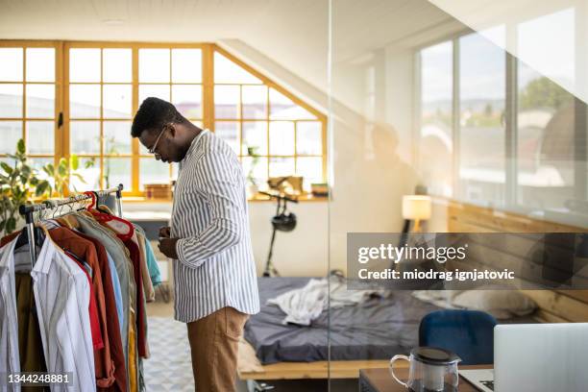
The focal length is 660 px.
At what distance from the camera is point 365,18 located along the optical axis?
8.21 feet

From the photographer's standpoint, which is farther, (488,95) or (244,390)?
(244,390)

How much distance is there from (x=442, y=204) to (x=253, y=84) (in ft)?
15.4

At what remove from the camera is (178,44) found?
6.77 m

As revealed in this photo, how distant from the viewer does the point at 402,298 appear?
254 cm

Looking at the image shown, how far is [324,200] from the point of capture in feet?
22.2

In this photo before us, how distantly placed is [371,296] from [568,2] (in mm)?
1312

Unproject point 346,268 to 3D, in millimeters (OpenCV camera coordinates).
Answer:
(205, 284, 2588)

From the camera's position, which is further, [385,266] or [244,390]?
[244,390]

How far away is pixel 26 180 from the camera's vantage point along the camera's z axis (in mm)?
5895

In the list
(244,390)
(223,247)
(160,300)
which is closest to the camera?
(223,247)

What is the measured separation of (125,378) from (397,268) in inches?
41.9

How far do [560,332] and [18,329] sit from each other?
152 cm

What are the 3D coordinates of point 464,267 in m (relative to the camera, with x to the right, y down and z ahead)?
(0.65, 0.27, 2.50)

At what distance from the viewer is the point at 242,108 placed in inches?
274

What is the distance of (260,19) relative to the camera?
5727 mm

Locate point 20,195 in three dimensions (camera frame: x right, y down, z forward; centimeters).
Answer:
(-244, 0, 590)

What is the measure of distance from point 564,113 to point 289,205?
4431 mm

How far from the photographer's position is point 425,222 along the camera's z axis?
252 cm

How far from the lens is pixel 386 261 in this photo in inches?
99.6

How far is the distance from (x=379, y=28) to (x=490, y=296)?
1105mm

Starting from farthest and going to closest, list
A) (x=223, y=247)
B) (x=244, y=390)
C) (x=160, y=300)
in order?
(x=160, y=300) → (x=244, y=390) → (x=223, y=247)

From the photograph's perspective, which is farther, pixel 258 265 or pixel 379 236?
pixel 258 265
